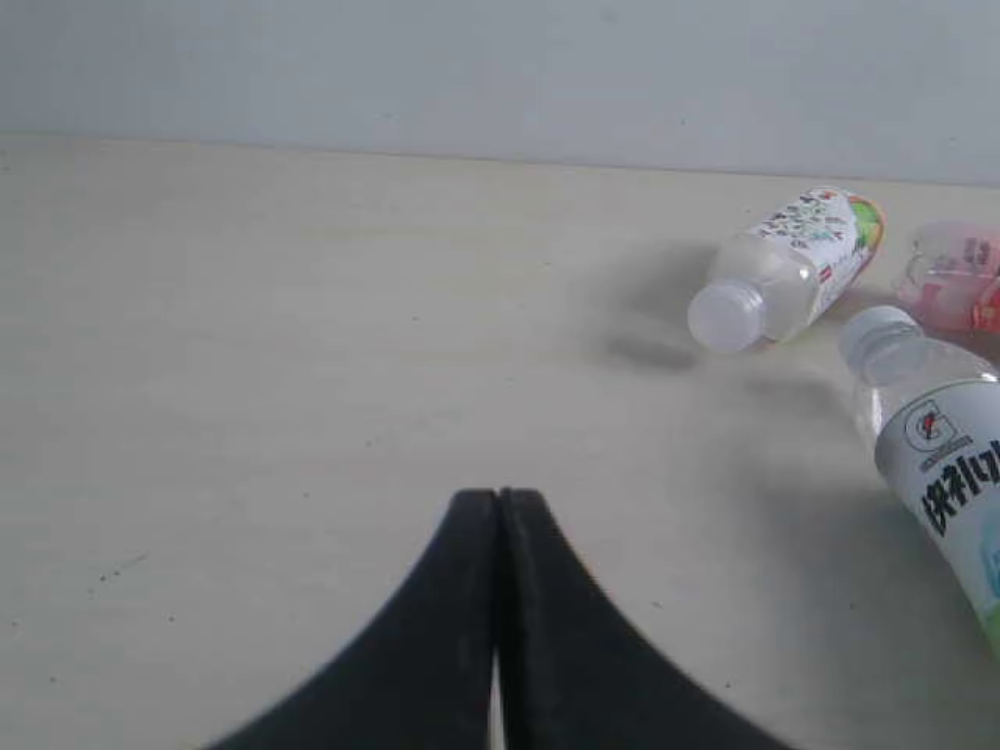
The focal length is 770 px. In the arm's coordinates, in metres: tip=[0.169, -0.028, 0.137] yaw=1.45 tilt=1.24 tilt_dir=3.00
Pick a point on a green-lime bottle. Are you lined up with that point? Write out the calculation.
Green-lime bottle: pixel (938, 453)
Going straight down, the gripper lands: below the image
Offset right in the image ~ 0.194 m
Offset up in the image ~ 0.152 m
Image right, in the arm's axes = (cos(yaw), sin(yaw)) = (cos(1.45), sin(1.45)) = (0.121, 0.993)
Image up, in the arm's axes = (-sin(yaw), cos(yaw)) = (-0.993, 0.121)
Move = offset right * image right + offset up * image up = 0.194 * (0.121, 0.993) + 0.152 * (-0.993, 0.121) = (-0.127, 0.211) m
Target = tip + move = (0.169, -0.028) + (-0.127, 0.211) = (0.042, 0.183) m
Length of the move = sqrt((-0.127)**2 + 0.211**2) = 0.246 m
Lined up (within 0.02 m)? 0.246 >= 0.02, so no
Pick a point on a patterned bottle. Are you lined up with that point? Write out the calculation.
Patterned bottle: pixel (789, 263)
Going straight down, the gripper lands: below the image
Offset right in the image ~ 0.177 m
Offset up in the image ~ 0.302 m
Image right, in the arm's axes = (cos(yaw), sin(yaw)) = (cos(1.45), sin(1.45)) = (0.121, 0.993)
Image up, in the arm's axes = (-sin(yaw), cos(yaw)) = (-0.993, 0.121)
Move = offset right * image right + offset up * image up = 0.177 * (0.121, 0.993) + 0.302 * (-0.993, 0.121) = (-0.278, 0.212) m
Target = tip + move = (0.169, -0.028) + (-0.278, 0.212) = (-0.109, 0.184) m
Length of the move = sqrt((-0.278)**2 + 0.212**2) = 0.350 m
Lined up (within 0.02 m)? 0.350 >= 0.02, so no
